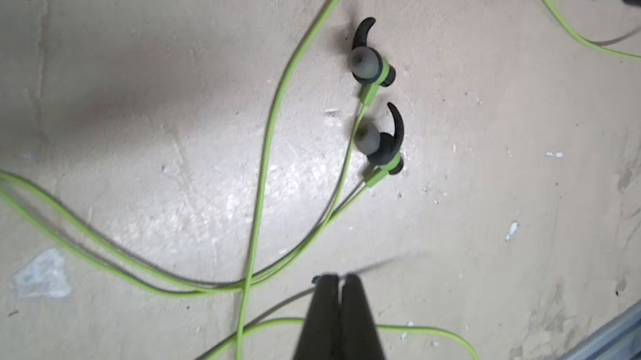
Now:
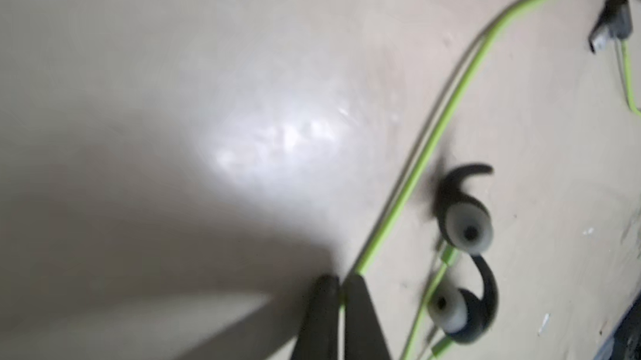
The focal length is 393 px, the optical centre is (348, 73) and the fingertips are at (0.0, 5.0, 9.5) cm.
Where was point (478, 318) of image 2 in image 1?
[387, 144]
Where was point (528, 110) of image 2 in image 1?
[436, 8]
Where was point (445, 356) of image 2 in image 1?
[376, 187]
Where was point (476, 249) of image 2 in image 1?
[367, 73]
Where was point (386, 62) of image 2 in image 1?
out of view
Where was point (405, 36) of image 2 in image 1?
out of view
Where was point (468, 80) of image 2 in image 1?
out of view
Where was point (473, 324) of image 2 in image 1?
[384, 148]
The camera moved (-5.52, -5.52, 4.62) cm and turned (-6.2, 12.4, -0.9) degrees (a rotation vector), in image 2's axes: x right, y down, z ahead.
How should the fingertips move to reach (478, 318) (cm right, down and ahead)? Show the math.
Same point in image 1: (387, 144)
Lens distortion: small
With the camera's turn undone = (387, 144) rotated by (6.2, -12.4, 0.9) degrees = (301, 101)
Disparity in y = 101 - 318 = -217 px
Pixels from centre = 101 - 73 = 28 px
Depth = (focal length * move down - pixels from centre * move ahead) / disparity = (393 * (-5.52) - 28 * 4.62) / (-217) = (-2169.36 - 129.36) / (-217) = -2298.72 / (-217) = 10.6 cm
Right of the camera ~ 3.5 cm
Down from the camera ~ 6.2 cm
Offset = (right, down, depth) - fingertips = (3.5, 6.2, 10.6) - (0.0, 5.0, 9.5) = (3.5, 1.2, 1.1) cm
Between the fingers? maybe
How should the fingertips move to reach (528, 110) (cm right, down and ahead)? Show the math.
Same point in image 1: (436, 8)
Lens distortion: small
With the camera's turn undone = (436, 8) rotated by (6.2, -12.4, 0.9) degrees = (352, -34)
Disparity in x = 352 - 528 = -176 px
Pixels from centre = 352 - 348 = 4 px
Depth = (focal length * move right - pixels from centre * move ahead) / disparity = (393 * (-5.52) - 4 * 4.62) / (-176) = (-2169.36 - 18.48) / (-176) = -2187.84 / (-176) = 12.4 cm
Right of the camera = (x - centre x) * depth / focal length = (528 - 348) * 12.4 / 393 = 5.7 cm
Down from the camera = (y - centre y) * depth / focal length = (110 - 73) * 12.4 / 393 = 1.2 cm
Offset = (right, down, depth) - fingertips = (5.7, 1.2, 12.4) - (0.0, 5.0, 9.5) = (5.7, -3.8, 2.9) cm
Between the fingers? no
